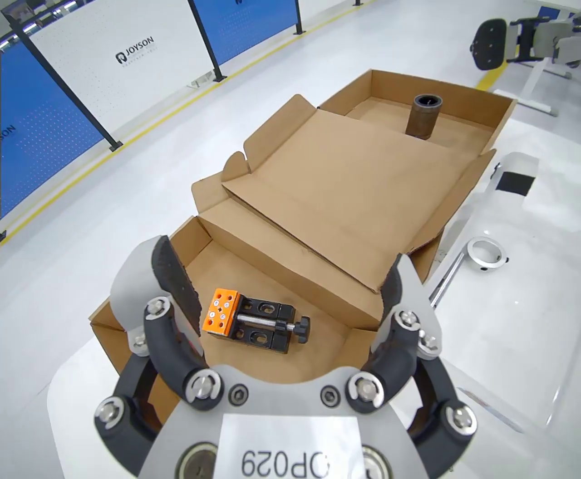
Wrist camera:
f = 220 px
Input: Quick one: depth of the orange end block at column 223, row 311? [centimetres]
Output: Maybe 27.2 centimetres.
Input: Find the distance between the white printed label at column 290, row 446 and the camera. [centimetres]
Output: Estimated at 4.8 centimetres.
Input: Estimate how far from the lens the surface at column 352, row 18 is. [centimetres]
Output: Around 284.1 centimetres.
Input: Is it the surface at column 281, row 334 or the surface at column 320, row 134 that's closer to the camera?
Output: The surface at column 281, row 334 is the nearer one.
